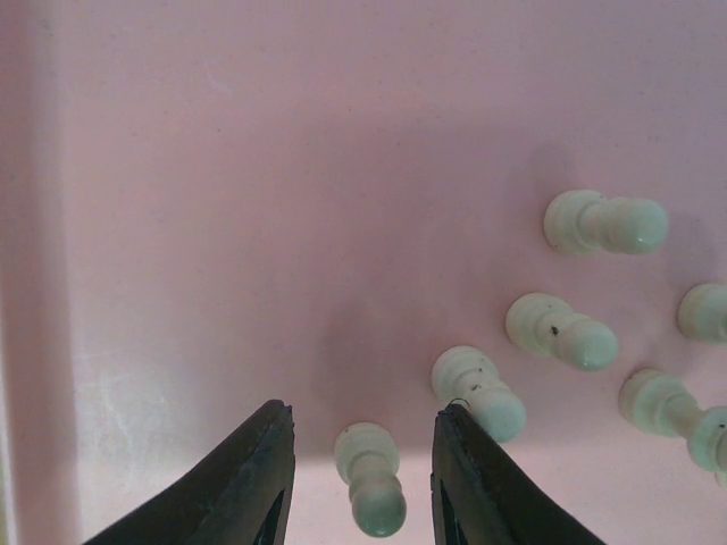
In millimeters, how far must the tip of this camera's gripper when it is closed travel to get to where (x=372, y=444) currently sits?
15

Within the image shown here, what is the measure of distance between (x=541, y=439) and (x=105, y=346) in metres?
0.114

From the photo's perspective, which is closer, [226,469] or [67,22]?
[226,469]

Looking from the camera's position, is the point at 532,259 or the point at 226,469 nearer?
the point at 226,469

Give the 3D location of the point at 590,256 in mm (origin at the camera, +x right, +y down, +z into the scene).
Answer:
(59, -4, 115)

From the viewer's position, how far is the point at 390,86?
103 mm

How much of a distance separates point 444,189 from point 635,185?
51 mm

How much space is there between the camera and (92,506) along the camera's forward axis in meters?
0.108

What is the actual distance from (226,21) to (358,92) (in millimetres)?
33

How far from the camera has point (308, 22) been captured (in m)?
0.099

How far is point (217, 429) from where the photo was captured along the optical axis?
110mm

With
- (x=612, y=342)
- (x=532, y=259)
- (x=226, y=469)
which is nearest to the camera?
(x=226, y=469)

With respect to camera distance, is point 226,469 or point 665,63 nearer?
point 226,469

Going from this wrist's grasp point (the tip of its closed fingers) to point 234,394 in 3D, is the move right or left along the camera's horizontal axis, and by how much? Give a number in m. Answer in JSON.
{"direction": "left", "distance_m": 0.033}

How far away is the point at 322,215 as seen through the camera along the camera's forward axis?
0.346 ft

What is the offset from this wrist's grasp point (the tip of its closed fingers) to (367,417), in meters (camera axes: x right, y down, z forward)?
(0.000, 0.004, 0.019)

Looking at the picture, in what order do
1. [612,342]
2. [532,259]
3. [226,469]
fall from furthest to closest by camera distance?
1. [532,259]
2. [612,342]
3. [226,469]

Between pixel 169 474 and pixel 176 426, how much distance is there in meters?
0.013

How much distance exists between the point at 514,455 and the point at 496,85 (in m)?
0.097

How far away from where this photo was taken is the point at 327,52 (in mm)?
101

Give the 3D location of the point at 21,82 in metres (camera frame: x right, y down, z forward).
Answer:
(-0.073, -0.040, 0.094)

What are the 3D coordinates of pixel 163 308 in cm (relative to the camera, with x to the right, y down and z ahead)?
(-4.7, 0.9, 10.4)

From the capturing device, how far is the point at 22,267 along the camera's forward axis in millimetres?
98

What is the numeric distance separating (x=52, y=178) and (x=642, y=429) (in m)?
0.158

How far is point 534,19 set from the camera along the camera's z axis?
0.344ft

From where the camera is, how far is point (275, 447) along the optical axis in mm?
76

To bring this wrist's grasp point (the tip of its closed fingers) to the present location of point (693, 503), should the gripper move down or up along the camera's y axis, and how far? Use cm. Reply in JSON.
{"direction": "down", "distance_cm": 3.5}
